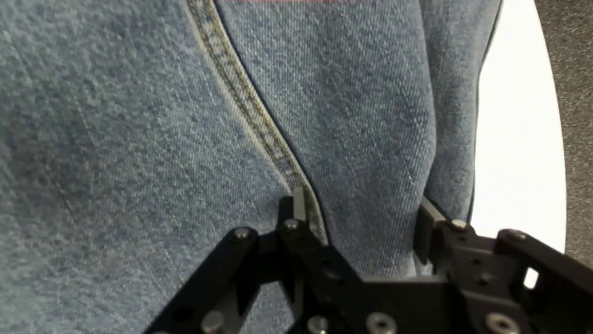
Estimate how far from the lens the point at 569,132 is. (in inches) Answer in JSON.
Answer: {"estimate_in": 46.4}
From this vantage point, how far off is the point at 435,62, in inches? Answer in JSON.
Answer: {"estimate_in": 7.0}
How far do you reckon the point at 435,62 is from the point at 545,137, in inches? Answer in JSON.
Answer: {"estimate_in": 5.8}
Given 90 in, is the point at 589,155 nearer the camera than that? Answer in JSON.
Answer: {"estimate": true}
